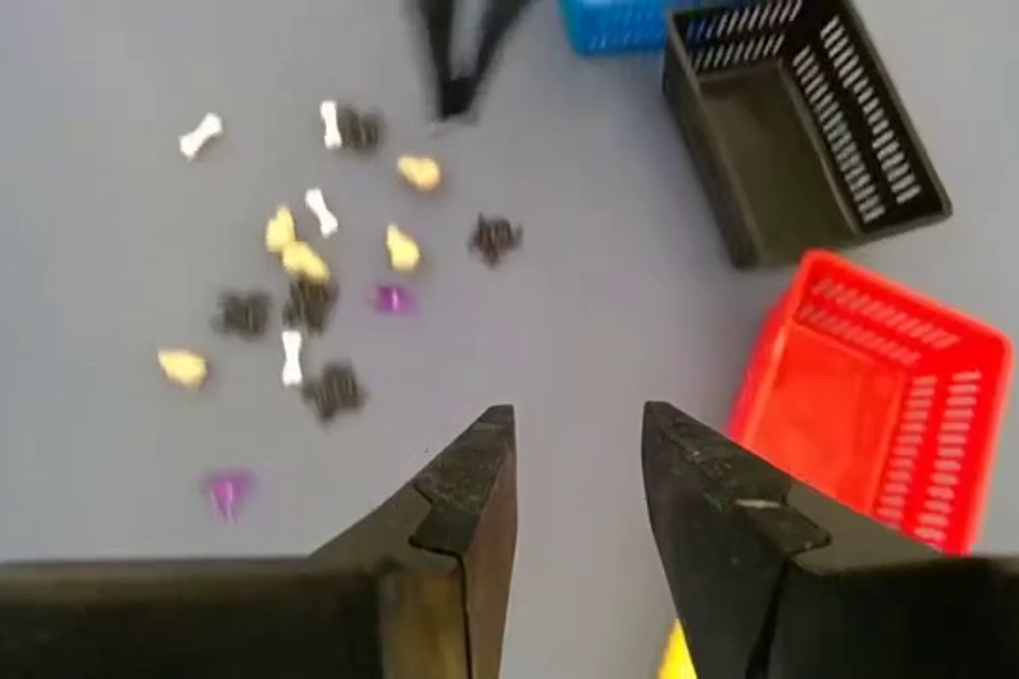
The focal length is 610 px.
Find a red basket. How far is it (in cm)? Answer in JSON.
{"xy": [868, 408], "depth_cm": 34.3}
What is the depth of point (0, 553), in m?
0.288
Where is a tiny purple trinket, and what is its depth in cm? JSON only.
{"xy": [227, 483], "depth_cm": 30.3}
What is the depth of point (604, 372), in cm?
33.6
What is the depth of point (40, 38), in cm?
35.3
